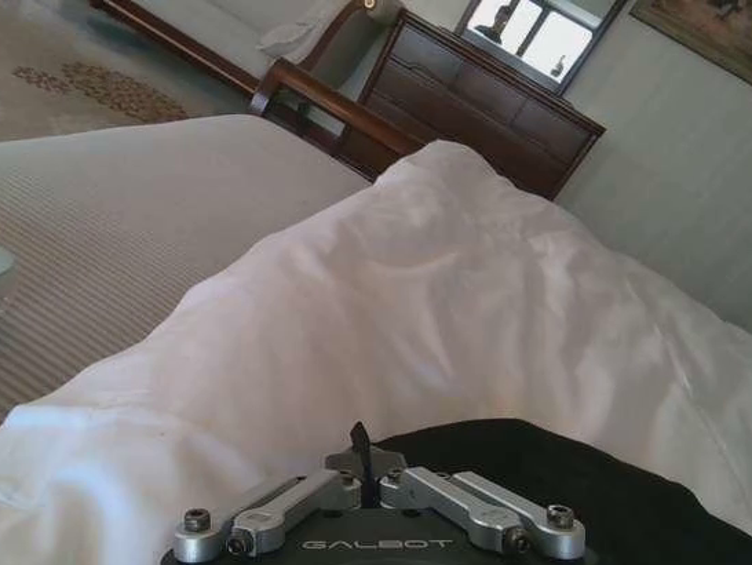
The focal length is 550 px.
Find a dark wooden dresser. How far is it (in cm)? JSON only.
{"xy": [434, 86], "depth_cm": 274.8}
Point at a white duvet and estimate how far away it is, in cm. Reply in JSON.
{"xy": [444, 296], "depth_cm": 50.8}
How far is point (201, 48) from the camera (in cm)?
273.4
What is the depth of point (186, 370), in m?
0.24
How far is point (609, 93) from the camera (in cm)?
297.0
